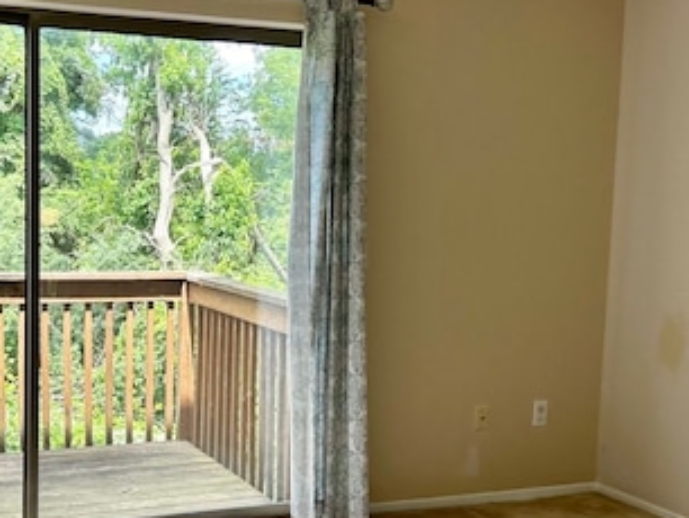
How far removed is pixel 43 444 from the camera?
372cm

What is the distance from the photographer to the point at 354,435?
396 centimetres

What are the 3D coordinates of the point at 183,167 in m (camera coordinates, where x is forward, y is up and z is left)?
(3.85, 0.35, 0.62)

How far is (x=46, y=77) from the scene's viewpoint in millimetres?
3594

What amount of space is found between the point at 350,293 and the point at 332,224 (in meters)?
0.28

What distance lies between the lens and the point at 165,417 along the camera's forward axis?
12.9 feet

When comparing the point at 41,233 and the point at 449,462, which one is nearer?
the point at 41,233

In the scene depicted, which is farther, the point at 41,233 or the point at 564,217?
the point at 564,217

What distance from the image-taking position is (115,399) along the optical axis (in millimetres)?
3855

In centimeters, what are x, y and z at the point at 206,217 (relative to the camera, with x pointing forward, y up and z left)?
(391, 16, 54)

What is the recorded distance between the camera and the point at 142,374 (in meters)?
3.90

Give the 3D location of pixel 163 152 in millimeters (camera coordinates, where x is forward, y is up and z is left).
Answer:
(3801, 402, 685)

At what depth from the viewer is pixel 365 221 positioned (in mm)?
4003

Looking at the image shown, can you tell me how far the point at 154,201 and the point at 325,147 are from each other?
675 millimetres

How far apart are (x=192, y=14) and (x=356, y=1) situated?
0.63 m

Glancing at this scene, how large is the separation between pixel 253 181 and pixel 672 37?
1.83m

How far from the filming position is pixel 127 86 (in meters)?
3.74

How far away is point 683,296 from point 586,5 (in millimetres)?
1305

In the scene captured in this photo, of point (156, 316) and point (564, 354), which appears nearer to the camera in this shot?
point (156, 316)

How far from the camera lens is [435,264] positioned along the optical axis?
4.26 metres

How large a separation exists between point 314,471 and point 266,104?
145 cm
